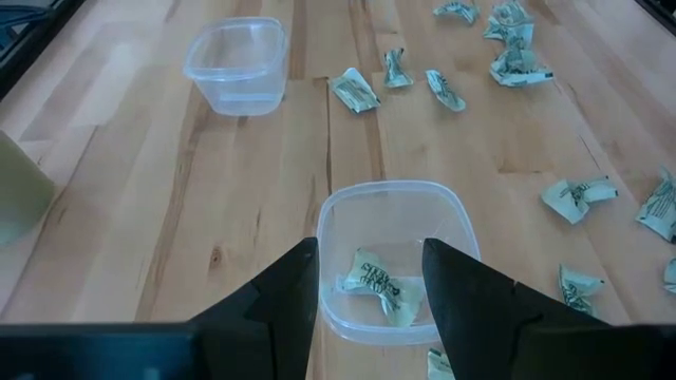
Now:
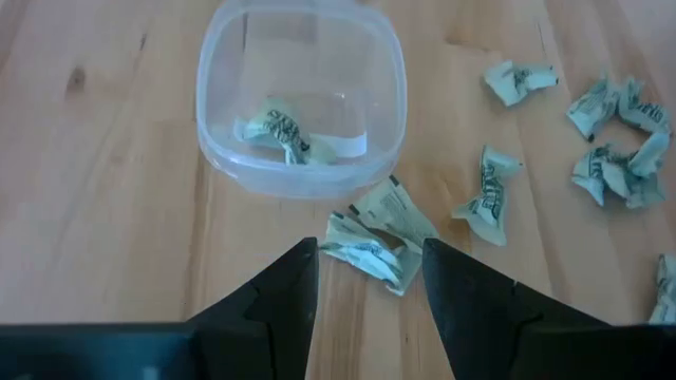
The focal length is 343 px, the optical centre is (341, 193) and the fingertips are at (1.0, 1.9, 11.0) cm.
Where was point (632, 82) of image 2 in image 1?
out of view
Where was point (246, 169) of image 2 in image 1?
[356, 332]
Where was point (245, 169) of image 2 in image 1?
[355, 332]
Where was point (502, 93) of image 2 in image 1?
[564, 212]
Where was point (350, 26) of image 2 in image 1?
[416, 194]
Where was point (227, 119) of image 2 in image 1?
[330, 276]
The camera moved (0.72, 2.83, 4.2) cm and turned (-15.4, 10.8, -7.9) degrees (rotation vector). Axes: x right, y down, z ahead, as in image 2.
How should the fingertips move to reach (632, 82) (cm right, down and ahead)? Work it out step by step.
In image 1: out of view, so can't triangulate
Estimated depth: about 23.4 cm
Right of the camera: about 20.1 cm
Down from the camera: about -7.6 cm
From the fingertips = (right, down, depth) - fingertips = (20.1, -7.6, 23.4) - (1.0, 1.9, 11.0) = (19.1, -9.5, 12.4) cm
If I closed now, would that point be between the fingertips? no
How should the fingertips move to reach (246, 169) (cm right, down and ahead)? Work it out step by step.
In image 1: (356, 332)
Lens distortion: small
Without the rotation = (356, 332) rotated by (15.4, -10.8, 7.9) degrees = (280, 231)
Parallax in y = 231 - 169 = 62 px
Pixels from centre = 231 - 193 = 38 px
Depth = (focal length * move down - pixels from centre * move ahead) / parallax = (343 * 2.83 - 38 * 4.2) / 62 = (970.69 - 159.6) / 62 = 811.09 / 62 = 13.1 cm
Right of the camera = (x - centre x) * depth / focal length = (246 - 341) * 13.1 / 343 = -3.6 cm
Down from the camera = (y - centre y) * depth / focal length = (169 - 193) * 13.1 / 343 = -0.9 cm
From the fingertips = (right, down, depth) - fingertips = (-3.6, -0.9, 13.1) - (1.0, 1.9, 11.0) = (-4.6, -2.8, 2.1) cm
If I closed now, would that point be between the fingertips? no
